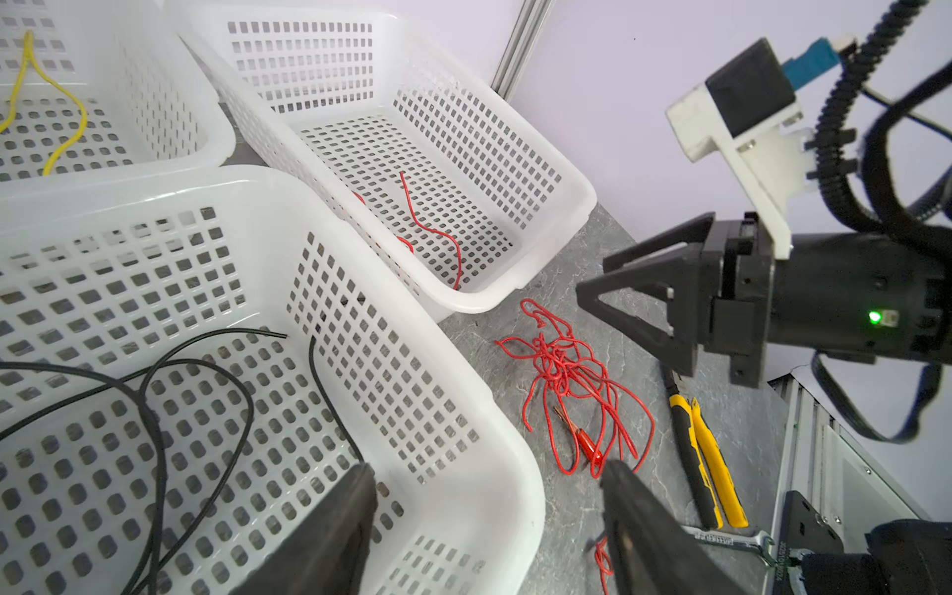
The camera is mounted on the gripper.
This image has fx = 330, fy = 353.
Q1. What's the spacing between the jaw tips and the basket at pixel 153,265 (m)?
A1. 0.22 m

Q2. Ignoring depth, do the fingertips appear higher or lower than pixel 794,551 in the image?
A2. higher

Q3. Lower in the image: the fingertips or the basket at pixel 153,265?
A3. the fingertips

